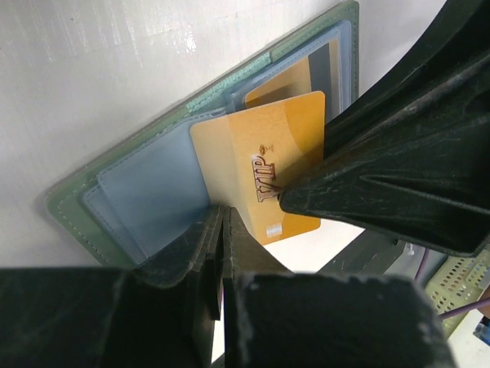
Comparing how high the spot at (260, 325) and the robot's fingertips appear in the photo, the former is lower.
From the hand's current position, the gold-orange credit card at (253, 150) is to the right.
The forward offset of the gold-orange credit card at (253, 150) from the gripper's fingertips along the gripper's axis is 0.4 in.
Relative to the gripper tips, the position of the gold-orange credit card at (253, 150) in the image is higher.
